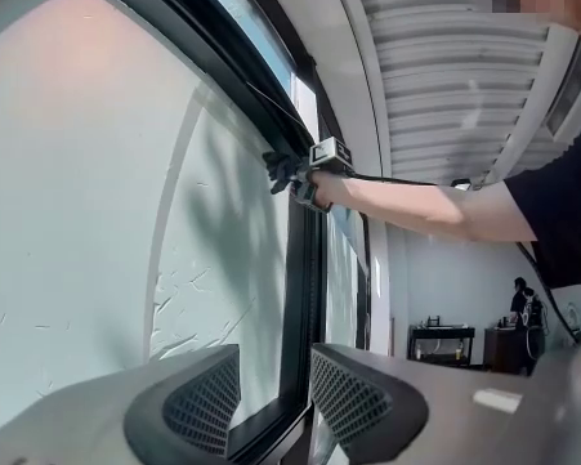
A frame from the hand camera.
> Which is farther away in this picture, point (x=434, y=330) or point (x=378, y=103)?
point (x=434, y=330)
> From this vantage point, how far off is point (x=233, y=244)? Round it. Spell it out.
thirty-eight centimetres
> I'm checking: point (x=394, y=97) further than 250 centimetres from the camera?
no
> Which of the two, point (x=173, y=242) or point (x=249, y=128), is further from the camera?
point (x=249, y=128)
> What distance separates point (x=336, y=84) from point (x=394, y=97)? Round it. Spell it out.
fifty-nine centimetres
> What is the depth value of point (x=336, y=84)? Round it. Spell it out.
one hundred fourteen centimetres
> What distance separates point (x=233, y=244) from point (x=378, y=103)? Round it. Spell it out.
one hundred fifty-eight centimetres
